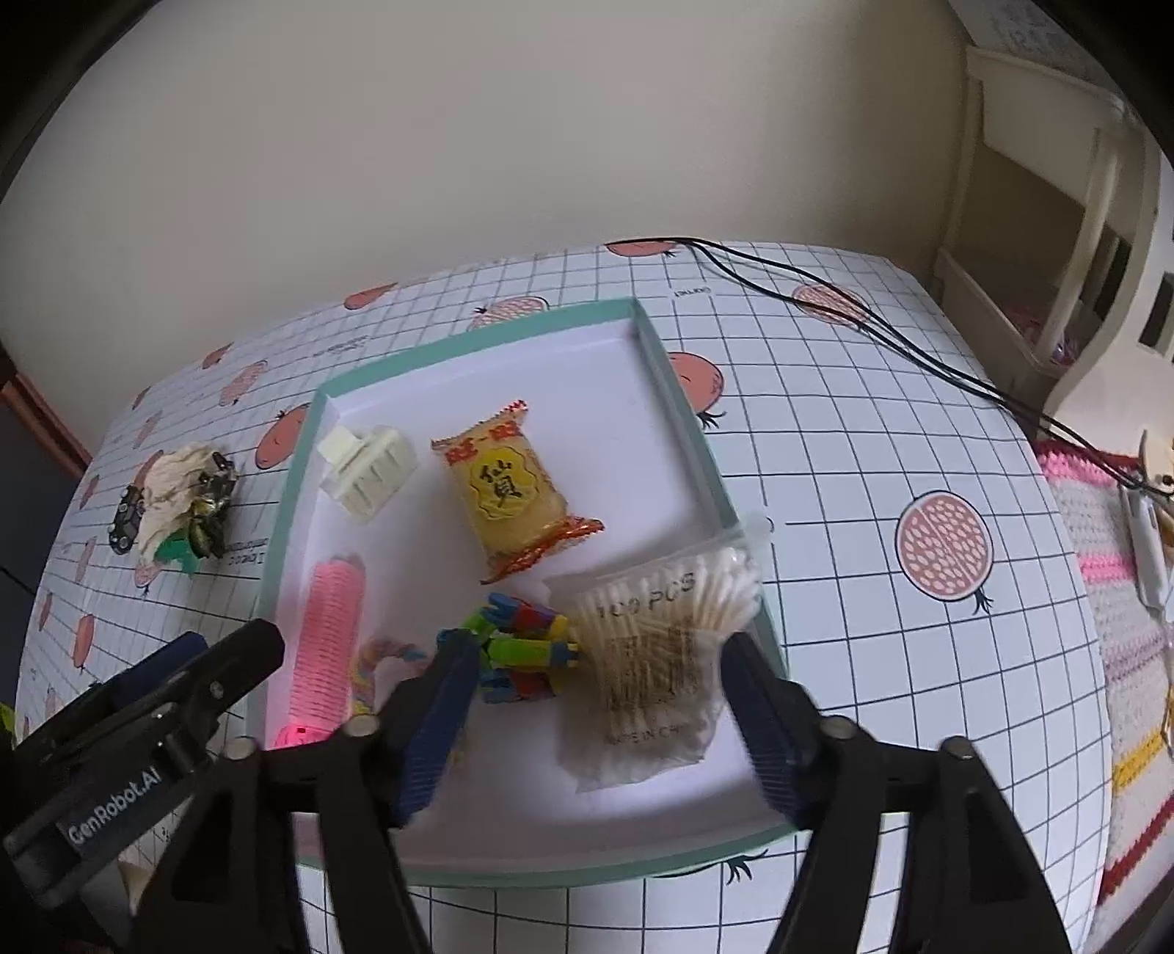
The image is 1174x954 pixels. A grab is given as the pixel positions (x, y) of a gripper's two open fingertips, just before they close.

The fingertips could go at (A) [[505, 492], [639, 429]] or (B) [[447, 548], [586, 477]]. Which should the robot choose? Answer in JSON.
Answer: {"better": "B", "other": "finger_hits_object"}

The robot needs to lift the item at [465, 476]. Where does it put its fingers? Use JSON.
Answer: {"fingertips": [[452, 524], [564, 467]]}

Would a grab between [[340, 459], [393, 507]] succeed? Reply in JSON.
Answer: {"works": true}

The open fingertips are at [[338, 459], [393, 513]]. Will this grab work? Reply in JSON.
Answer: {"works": true}

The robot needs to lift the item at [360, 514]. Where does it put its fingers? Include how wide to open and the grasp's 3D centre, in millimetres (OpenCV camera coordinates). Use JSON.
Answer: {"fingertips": [[324, 517], [415, 437]], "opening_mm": 73, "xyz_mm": [-133, -24, 241]}

